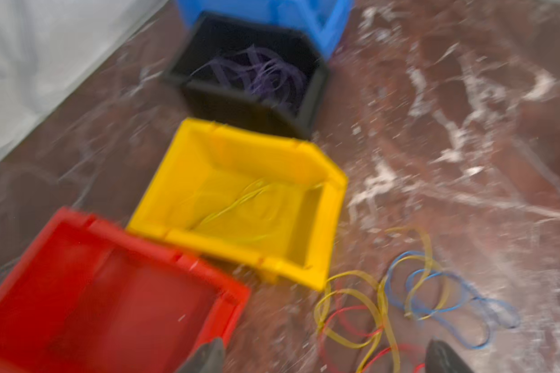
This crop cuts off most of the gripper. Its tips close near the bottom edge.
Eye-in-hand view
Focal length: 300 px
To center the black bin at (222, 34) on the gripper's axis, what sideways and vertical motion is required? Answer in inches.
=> left by 5.3 inches; up by 2.9 inches
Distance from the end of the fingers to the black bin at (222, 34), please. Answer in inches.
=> 16.5 inches
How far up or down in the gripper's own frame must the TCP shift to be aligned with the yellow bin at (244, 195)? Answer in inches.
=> down by 3.5 inches
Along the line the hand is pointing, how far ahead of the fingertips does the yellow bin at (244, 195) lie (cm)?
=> 26.1 centimetres
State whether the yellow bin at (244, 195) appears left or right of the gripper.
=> left
